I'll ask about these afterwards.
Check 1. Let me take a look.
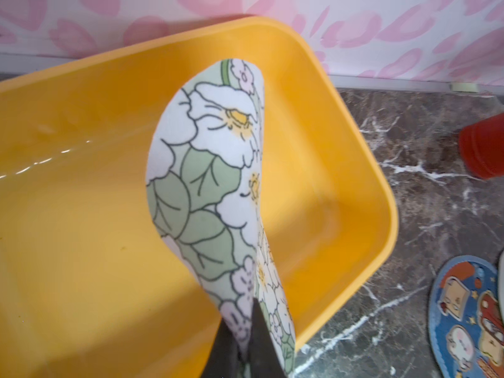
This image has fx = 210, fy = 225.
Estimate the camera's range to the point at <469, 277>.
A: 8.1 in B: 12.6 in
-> B
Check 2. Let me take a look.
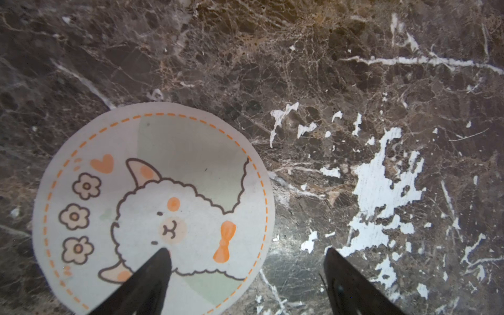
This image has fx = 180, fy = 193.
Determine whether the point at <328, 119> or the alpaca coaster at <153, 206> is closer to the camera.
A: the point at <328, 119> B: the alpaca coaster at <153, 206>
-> B
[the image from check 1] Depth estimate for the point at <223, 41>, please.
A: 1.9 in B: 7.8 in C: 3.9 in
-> B
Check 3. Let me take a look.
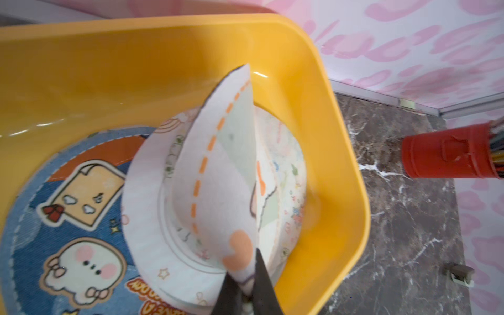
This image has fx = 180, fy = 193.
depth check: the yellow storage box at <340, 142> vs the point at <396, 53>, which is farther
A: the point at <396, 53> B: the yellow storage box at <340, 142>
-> A
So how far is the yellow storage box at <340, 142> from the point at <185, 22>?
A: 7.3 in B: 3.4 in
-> A
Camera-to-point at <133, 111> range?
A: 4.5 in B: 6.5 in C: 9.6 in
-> B
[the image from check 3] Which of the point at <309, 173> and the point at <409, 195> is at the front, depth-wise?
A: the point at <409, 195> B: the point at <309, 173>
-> B
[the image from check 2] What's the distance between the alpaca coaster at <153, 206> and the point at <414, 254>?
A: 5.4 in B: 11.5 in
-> B
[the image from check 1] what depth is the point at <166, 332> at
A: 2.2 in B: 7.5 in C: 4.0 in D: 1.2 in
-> B
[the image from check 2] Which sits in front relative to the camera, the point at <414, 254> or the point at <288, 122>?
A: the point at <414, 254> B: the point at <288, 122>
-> B
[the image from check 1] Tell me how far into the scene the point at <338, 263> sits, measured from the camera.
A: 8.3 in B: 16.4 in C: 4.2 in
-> A
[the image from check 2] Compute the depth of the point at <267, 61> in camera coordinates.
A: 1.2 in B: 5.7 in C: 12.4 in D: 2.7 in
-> B
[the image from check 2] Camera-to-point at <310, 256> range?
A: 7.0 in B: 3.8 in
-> A
